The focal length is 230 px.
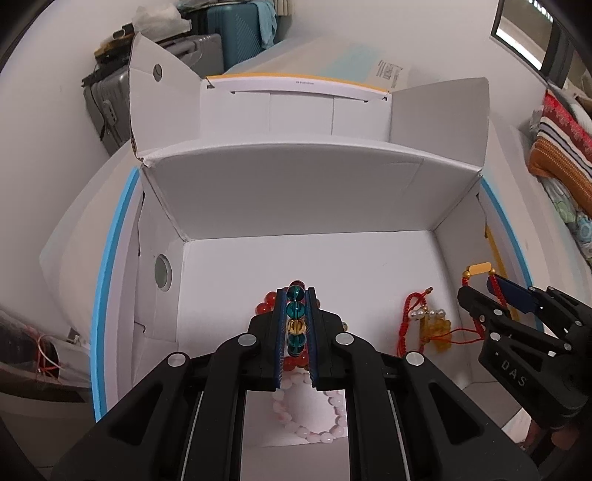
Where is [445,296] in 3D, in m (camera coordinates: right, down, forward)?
(0.186, 0.066, 0.230)

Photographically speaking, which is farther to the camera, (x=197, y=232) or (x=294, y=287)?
(x=197, y=232)

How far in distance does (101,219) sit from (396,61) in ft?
3.896

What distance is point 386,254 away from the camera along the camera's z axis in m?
0.254

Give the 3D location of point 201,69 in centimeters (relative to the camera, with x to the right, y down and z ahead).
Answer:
(-29.5, -55.8, 52.3)

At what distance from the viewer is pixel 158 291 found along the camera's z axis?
0.166 metres

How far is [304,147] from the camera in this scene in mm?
154

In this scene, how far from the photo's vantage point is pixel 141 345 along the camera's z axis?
0.402 ft

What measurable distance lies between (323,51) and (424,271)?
0.920m

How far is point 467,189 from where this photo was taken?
0.658ft

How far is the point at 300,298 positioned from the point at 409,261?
19.5 centimetres

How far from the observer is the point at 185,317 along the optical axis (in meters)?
0.199

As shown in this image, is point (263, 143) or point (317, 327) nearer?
point (317, 327)

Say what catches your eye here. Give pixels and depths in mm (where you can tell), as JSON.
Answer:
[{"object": "pink bead bracelet", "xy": [313, 436]}, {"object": "white cardboard box", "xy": [296, 192], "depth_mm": 195}, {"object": "gold bar", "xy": [479, 266], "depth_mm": 144}, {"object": "striped cushion", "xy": [562, 147]}]

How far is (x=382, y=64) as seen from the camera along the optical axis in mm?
668

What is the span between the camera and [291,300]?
0.375 ft

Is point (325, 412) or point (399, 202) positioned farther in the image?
point (399, 202)

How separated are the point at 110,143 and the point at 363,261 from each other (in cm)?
75.2
